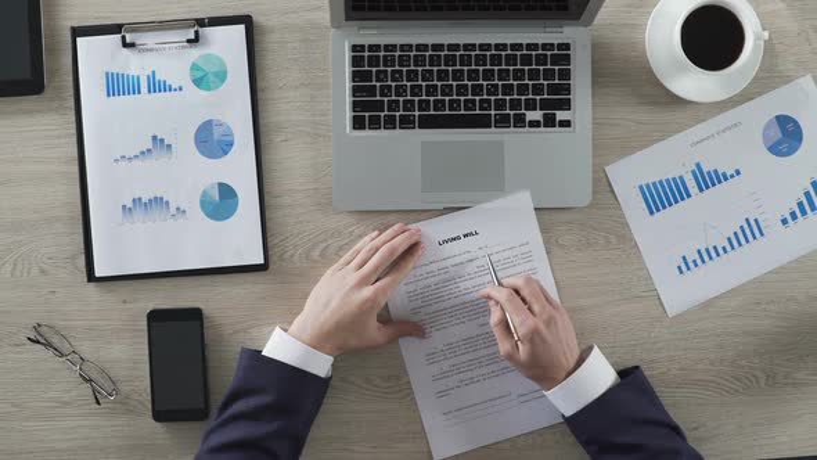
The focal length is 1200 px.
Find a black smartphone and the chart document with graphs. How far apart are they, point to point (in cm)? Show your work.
Black smartphone: at (177, 365), depth ≈ 146.2 cm
Chart document with graphs: at (169, 153), depth ≈ 147.5 cm
Gap across the image ≈ 25.9 cm
Depth gap = 147.5 − 146.2 = 1.3 cm
Total distance = √(gap across the image² + depth gap²) = √(25.9² + 1.3²) = 25.9 cm
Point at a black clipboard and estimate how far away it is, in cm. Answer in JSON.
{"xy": [129, 43], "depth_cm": 147.0}
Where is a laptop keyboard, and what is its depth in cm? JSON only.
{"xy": [460, 86], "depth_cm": 146.3}
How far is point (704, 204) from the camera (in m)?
1.49
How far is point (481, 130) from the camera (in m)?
1.47
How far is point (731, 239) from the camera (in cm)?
148.7
